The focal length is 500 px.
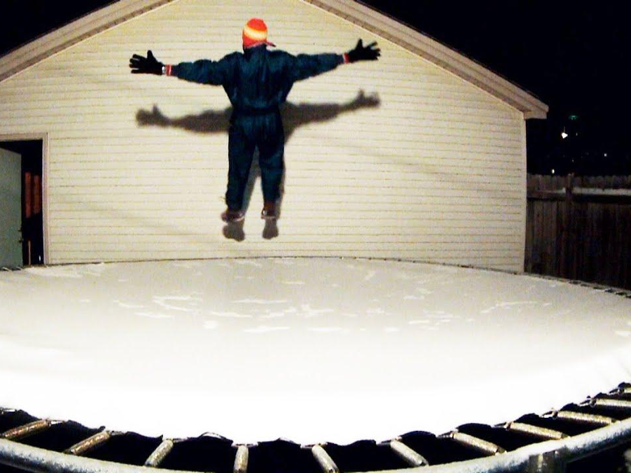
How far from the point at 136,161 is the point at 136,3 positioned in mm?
1451

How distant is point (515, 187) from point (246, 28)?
3.60 metres

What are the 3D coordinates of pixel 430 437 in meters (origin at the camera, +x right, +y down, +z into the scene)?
(0.24, 0.42, 1.06)

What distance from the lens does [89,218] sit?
463 cm

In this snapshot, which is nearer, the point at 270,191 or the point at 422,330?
the point at 422,330

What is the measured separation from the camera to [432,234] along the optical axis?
5.11m

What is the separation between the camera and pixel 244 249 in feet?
15.2

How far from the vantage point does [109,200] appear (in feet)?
15.2

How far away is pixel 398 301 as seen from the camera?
1.80 m

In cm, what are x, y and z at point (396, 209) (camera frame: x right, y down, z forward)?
(79, -26, 498)

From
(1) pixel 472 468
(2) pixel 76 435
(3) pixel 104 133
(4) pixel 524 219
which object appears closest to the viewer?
(1) pixel 472 468

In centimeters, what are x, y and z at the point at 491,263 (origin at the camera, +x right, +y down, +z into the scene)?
(184, 29, 539)

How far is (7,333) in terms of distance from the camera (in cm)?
116

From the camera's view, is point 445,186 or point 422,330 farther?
point 445,186

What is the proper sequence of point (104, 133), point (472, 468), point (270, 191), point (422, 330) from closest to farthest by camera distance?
point (472, 468) < point (422, 330) < point (270, 191) < point (104, 133)

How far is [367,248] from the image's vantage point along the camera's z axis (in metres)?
4.96

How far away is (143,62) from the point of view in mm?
2875

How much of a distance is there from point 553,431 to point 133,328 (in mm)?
972

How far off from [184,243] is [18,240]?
2574 millimetres

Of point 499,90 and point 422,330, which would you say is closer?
point 422,330

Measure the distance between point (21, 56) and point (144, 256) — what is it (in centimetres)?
222

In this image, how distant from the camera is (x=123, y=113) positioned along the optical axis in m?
4.58

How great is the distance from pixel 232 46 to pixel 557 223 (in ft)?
14.5
